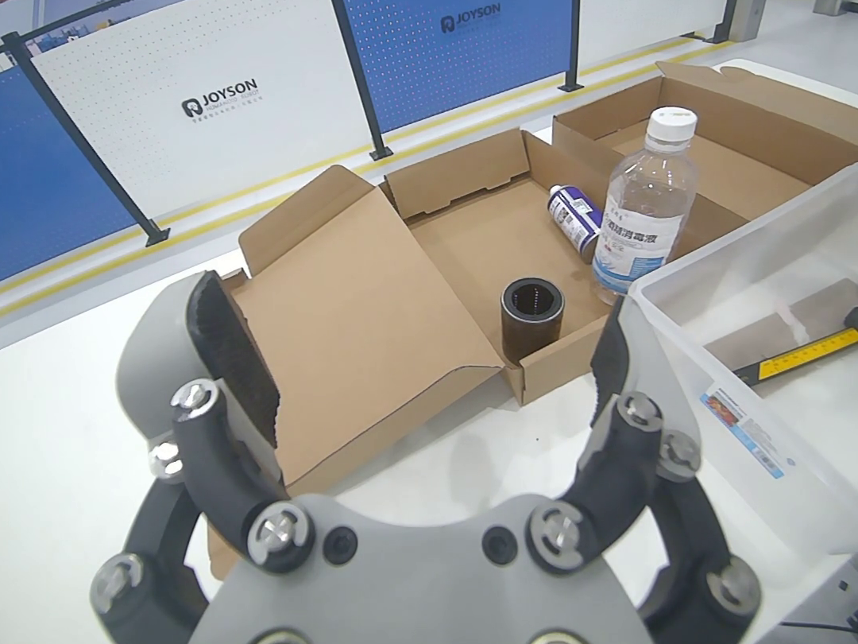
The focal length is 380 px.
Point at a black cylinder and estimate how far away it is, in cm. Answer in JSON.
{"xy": [534, 316], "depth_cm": 29.7}
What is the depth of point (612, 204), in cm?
31.3
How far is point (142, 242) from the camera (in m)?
2.277
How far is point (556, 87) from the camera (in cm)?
270.0
